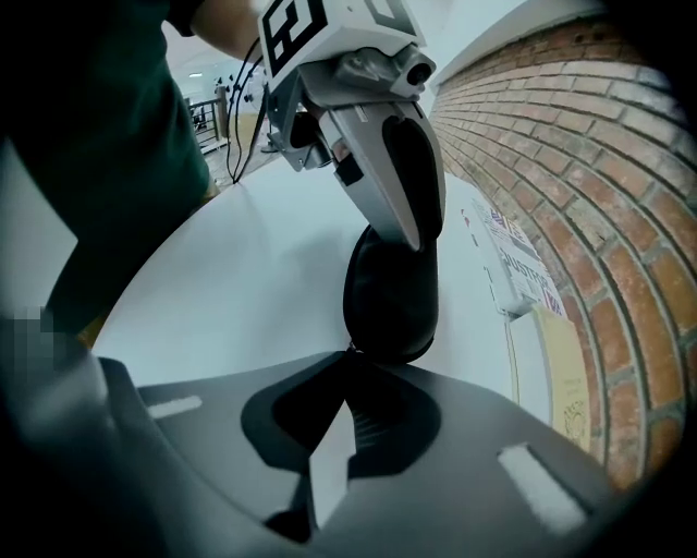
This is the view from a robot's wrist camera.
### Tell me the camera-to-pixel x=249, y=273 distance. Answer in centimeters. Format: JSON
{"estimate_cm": 14.8}

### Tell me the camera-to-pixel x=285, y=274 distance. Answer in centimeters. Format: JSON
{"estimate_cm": 15.4}

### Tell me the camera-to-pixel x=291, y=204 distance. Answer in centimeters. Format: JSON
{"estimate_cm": 22.0}

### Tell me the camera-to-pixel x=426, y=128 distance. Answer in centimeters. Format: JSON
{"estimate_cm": 9.7}

